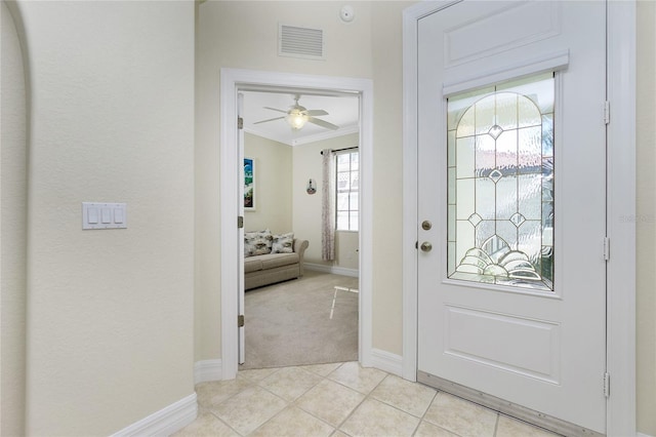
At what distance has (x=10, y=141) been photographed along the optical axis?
103cm

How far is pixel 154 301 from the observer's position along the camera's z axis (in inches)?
54.1

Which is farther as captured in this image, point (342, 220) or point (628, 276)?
point (342, 220)

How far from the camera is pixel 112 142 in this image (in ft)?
4.05

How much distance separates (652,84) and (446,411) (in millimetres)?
1905

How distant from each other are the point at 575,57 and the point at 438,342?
172 cm

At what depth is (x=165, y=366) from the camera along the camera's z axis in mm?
1424

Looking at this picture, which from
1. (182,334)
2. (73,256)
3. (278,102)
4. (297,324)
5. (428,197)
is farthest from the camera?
(278,102)

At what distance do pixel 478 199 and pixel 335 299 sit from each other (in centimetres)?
261

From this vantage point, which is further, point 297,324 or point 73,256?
point 297,324

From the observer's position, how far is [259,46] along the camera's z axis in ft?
6.37

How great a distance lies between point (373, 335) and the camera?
6.69 feet

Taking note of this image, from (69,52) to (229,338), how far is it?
1.75 metres

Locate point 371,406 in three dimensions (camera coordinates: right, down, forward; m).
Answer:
(0.26, 1.11, 1.61)

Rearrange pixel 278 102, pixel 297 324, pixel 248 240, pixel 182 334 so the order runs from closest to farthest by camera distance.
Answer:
1. pixel 182 334
2. pixel 297 324
3. pixel 278 102
4. pixel 248 240

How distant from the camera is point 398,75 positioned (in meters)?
1.90

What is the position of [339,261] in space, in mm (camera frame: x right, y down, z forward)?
(236, 852, 5449)

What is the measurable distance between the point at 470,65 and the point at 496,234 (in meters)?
1.02

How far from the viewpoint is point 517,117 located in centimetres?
152

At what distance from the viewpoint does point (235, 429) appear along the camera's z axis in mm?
1440

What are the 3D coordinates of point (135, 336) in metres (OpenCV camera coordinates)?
(-0.93, 0.57, 1.32)

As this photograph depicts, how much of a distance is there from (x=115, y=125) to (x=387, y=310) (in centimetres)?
192

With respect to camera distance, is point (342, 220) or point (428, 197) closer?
point (428, 197)
